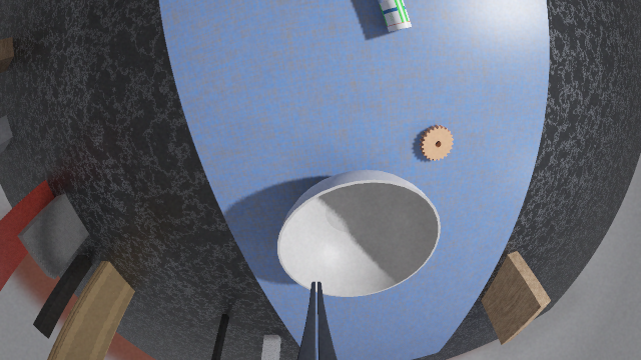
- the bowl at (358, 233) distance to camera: 0.353 m.
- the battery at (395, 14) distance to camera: 0.188 m.
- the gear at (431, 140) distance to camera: 0.275 m.
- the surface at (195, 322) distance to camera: 1.827 m.
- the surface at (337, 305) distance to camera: 0.472 m.
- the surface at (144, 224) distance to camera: 1.170 m.
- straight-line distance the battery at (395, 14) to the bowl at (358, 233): 0.300 m.
